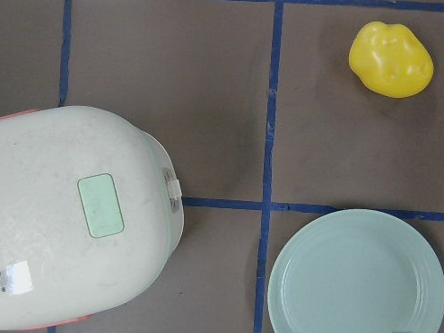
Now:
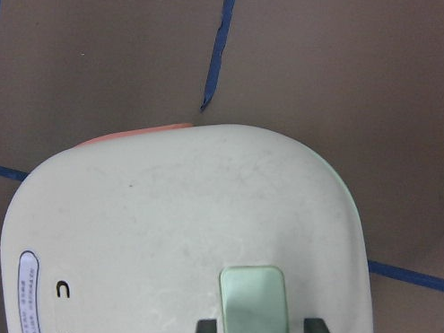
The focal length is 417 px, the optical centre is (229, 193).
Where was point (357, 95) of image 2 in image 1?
[171, 83]
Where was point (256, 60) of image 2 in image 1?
[95, 66]
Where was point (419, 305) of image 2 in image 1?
[237, 222]
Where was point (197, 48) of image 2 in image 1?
[48, 61]
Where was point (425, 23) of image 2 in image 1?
[207, 29]
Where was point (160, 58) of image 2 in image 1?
[18, 72]
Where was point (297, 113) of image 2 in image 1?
[132, 101]
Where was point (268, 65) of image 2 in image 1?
[104, 68]
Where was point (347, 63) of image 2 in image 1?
[160, 61]
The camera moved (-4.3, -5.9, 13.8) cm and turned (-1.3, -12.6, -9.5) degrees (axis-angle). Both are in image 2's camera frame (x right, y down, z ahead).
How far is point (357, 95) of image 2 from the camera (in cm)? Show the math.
Same point in image 1: (171, 83)
Lens distortion: small
Without the rotation = (171, 83) rotated by (1.3, 12.6, 9.5) degrees = (283, 72)
Disparity in x = 283 - 357 = -74 px
Pixels from centre = 283 - 229 = 54 px
Depth = (focal length * move right - pixels from centre * move ahead) / disparity = (417 * (-4.3) - 54 * 13.8) / (-74) = (-1793.1 - 745.2) / (-74) = -2538.3 / (-74) = 34.3 cm
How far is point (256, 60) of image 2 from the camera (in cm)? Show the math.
Same point in image 1: (95, 66)
Lens distortion: small
Without the rotation = (95, 66) rotated by (1.3, 12.6, 9.5) degrees = (212, 48)
Disparity in x = 212 - 256 = -44 px
Pixels from centre = 212 - 229 = -17 px
Depth = (focal length * move right - pixels from centre * move ahead) / disparity = (417 * (-4.3) - (-17) * 13.8) / (-44) = (-1793.1 - (-234.6)) / (-44) = -1558.5 / (-44) = 35.4 cm
